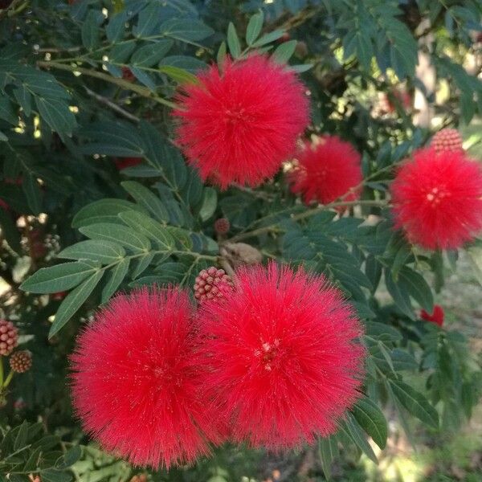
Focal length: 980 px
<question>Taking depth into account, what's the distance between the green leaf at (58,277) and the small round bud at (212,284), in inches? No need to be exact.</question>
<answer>~2 in</answer>
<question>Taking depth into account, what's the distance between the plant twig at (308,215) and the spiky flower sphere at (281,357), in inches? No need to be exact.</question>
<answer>~7 in</answer>
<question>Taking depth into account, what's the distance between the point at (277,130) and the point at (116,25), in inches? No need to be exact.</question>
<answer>~4 in</answer>
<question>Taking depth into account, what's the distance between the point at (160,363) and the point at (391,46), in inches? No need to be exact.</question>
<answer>~10 in</answer>
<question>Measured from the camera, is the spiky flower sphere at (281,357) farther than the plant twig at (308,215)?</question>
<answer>no</answer>
